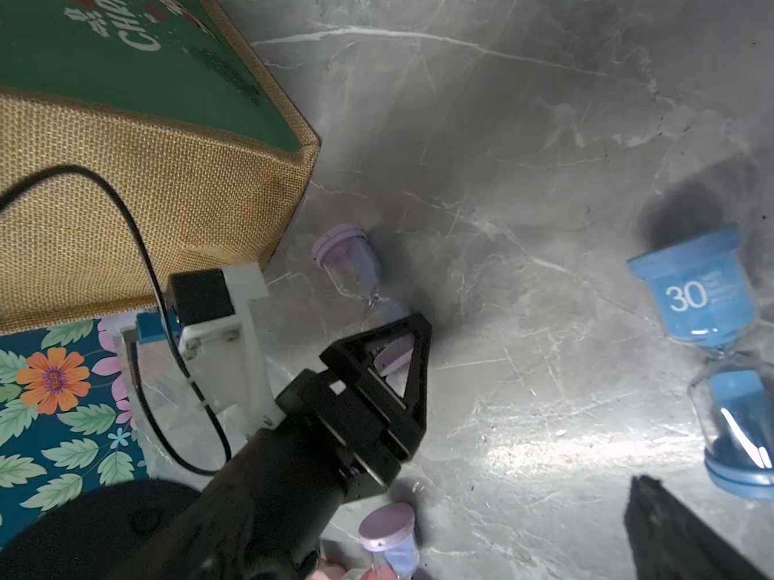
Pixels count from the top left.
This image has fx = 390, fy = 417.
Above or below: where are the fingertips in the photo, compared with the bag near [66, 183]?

below

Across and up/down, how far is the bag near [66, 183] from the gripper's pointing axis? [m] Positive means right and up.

-0.212, 0.034

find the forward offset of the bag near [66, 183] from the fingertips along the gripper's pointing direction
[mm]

161

